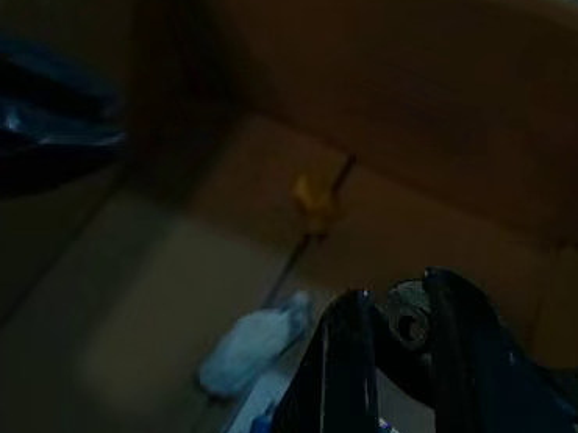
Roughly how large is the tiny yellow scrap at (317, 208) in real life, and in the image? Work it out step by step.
Real span ≈ 3.8 cm
Opposite edges: (306, 175), (327, 234)
Span in the image = sqrt((327 - 306)^2 + (234 - 175)^2) = 63 px
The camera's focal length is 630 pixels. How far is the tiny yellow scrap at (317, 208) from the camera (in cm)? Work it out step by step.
Depth = focal length * real span / span in the image = 630 * 3.8 / 63 = 38.0 cm
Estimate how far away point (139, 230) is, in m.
0.378
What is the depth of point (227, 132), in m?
0.415
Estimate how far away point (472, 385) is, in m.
0.076
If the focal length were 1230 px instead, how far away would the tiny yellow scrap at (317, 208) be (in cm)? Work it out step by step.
Depth = focal length * real span / span in the image = 1230 * 3.8 / 63 = 74.2 cm
